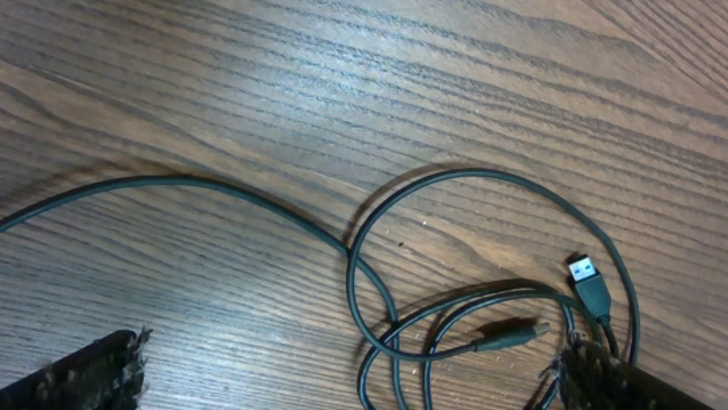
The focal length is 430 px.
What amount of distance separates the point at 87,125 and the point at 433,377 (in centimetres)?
21.0

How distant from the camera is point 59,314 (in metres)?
0.177

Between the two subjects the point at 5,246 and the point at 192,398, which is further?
the point at 192,398

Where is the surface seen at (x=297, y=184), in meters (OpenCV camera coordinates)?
(-0.029, -0.009, 0.190)

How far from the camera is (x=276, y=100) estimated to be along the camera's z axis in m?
0.177

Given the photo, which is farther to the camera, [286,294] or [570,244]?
[570,244]

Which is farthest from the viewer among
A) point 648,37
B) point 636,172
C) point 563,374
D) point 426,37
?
point 636,172

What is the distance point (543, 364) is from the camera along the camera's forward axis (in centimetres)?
26.8

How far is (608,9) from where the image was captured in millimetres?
209

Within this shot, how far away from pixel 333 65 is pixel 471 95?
67 millimetres

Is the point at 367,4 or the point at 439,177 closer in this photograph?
the point at 367,4

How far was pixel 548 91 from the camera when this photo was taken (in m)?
0.213

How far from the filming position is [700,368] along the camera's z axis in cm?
31.7

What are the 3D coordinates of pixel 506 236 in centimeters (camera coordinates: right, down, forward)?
(7.6, 1.7, 23.1)

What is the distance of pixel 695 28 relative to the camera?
227 millimetres

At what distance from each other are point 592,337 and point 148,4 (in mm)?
296

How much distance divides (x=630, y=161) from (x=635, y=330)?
0.116 meters

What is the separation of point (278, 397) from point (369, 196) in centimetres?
11.4

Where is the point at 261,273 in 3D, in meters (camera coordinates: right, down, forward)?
(-0.047, 0.031, 0.197)

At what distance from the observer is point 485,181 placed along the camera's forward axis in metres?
0.217

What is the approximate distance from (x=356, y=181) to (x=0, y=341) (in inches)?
6.38

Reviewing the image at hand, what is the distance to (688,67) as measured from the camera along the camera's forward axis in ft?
0.764

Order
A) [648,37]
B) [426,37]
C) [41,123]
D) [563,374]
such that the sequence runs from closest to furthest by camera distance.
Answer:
[563,374], [41,123], [426,37], [648,37]
